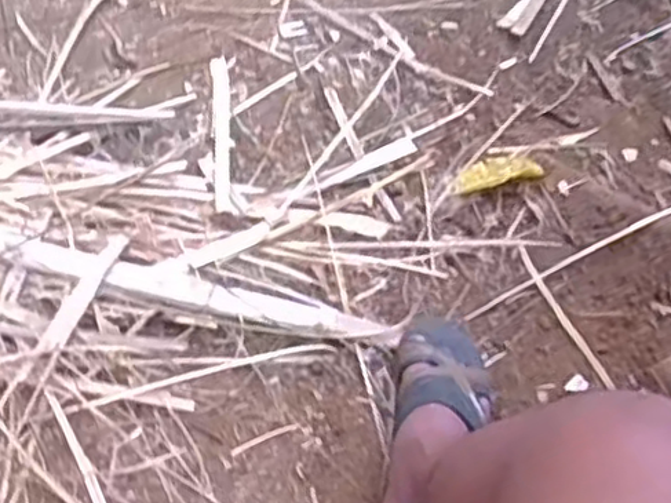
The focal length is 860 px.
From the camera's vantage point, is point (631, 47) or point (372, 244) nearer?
point (372, 244)

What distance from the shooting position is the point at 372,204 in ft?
3.88

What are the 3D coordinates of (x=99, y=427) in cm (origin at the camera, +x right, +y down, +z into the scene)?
(-25.7, 19.1, 90.3)

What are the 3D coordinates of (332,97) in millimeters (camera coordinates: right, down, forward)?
(-10, -221, 1265)

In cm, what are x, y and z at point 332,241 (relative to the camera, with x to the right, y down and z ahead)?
(-0.8, -1.1, 111.8)

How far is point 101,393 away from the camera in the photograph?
923 millimetres

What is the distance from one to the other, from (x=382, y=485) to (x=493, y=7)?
2.834 feet

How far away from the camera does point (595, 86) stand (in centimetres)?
140.7

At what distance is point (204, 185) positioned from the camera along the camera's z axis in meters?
1.11

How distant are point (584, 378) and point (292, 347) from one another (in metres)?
0.34

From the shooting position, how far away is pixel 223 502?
0.91m

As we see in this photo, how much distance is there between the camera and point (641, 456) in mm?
461

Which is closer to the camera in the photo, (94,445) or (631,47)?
(94,445)

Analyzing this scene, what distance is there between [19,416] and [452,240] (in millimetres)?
589

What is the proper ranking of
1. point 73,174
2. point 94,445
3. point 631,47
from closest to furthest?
point 94,445
point 73,174
point 631,47

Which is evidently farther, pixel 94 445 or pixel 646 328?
pixel 646 328

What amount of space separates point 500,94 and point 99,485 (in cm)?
84.5

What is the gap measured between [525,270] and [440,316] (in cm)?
13.9

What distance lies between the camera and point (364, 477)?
0.93 m

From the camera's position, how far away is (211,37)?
128.9cm

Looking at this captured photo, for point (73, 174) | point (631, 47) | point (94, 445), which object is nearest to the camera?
point (94, 445)

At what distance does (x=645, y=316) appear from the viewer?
1111 millimetres

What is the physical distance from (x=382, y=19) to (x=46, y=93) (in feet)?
1.79
